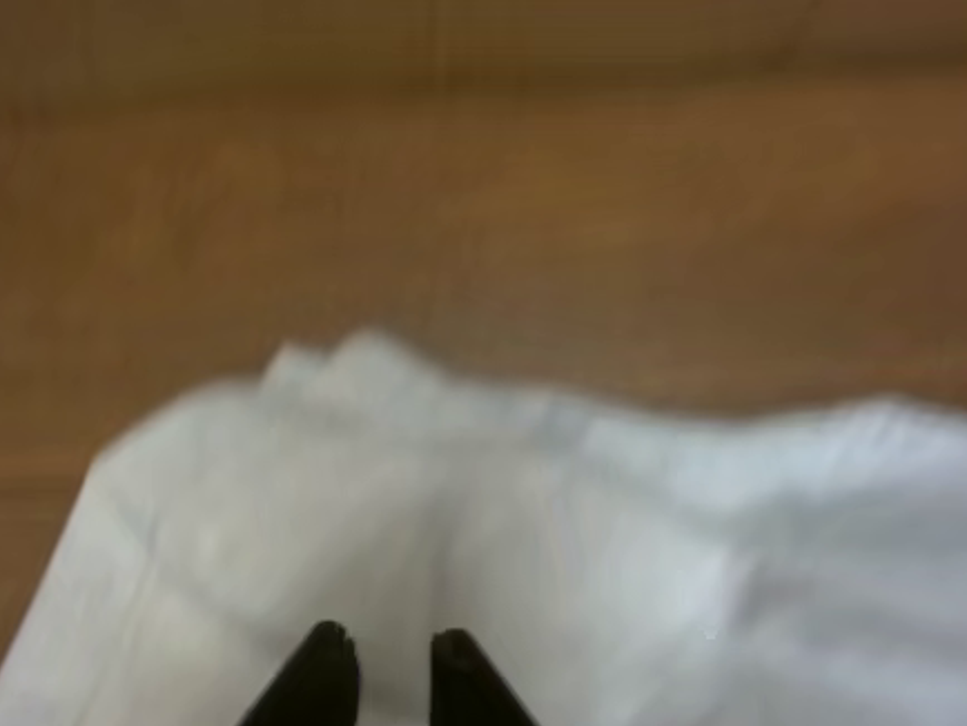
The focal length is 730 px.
Input: Please report the distance between the fingertips and the cloth at 776,600. In centimeters, please.
Output: 16.7 cm
